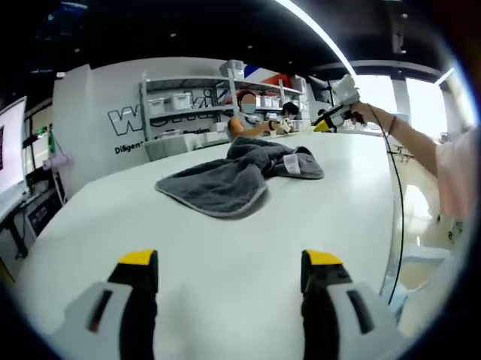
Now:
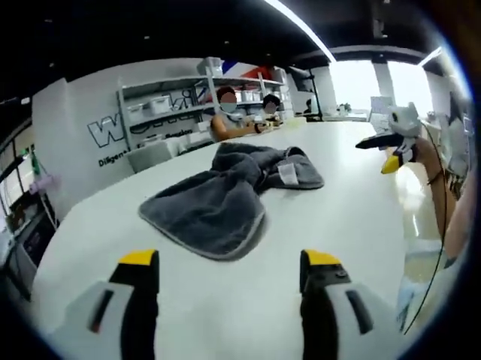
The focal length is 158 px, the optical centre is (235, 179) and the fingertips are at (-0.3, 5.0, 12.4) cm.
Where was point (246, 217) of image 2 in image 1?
[251, 188]
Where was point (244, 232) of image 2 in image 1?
[248, 197]
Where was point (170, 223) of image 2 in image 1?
[185, 192]
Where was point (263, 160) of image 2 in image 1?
[272, 152]
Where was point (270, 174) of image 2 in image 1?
[277, 164]
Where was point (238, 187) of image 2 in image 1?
[247, 169]
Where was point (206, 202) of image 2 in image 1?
[219, 180]
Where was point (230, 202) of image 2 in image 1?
[239, 178]
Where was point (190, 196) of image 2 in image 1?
[205, 176]
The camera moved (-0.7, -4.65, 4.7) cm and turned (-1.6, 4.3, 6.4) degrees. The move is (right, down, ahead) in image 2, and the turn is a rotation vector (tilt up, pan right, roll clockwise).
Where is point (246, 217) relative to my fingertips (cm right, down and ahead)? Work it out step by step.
Same point in image 1: (251, 188)
Lens distortion: small
Corrected for the turn = (251, 188) rotated by (1.6, -4.3, -6.4) degrees = (240, 182)
Disparity in y = 182 − 217 = -35 px
Pixels from centre = 182 − 179 = 3 px
Depth = (focal length × move down − pixels from centre × move ahead) ÷ disparity = (158 × (-4.65) − 3 × 4.7) ÷ (-35) = (-734.7 − 14.1) ÷ (-35) = -748.8 ÷ (-35) = 21.4 cm
Right of the camera ≈ 1.6 cm
Down from the camera ≈ 5.3 cm
From the fingertips = (right, down, depth) − fingertips = (1.6, 5.3, 21.4) − (-0.3, 5.0, 12.4) = (1.9, 0.3, 9.0) cm
Between the fingers? no
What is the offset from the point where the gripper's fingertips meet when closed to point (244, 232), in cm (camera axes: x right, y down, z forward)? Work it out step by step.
Same point in image 1: (248, 197)
Lens distortion: too large to triangulate
Estimated depth ≈ 19.6 cm
Right of the camera ≈ 1.2 cm
Down from the camera ≈ 6.9 cm
From the fingertips = (right, down, depth) − fingertips = (1.2, 6.9, 19.6) − (-0.3, 5.0, 12.4) = (1.5, 1.9, 7.2) cm
Between the fingers? no
